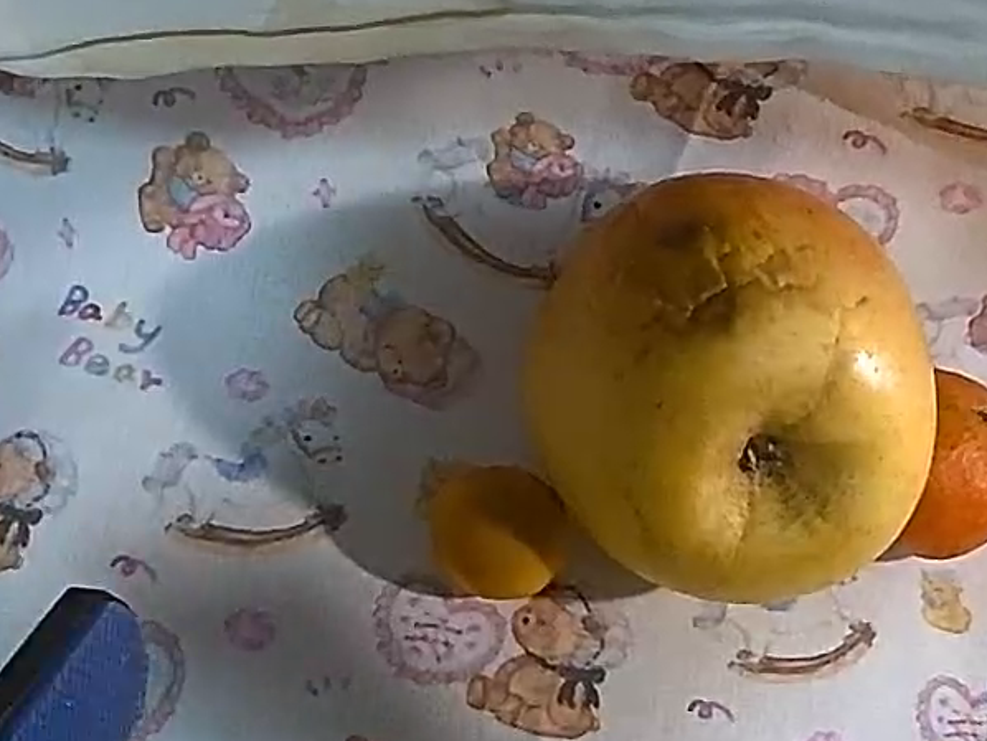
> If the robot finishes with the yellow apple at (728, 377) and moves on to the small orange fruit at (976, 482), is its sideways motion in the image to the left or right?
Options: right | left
right
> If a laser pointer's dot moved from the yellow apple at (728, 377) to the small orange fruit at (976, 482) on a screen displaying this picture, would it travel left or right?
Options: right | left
right
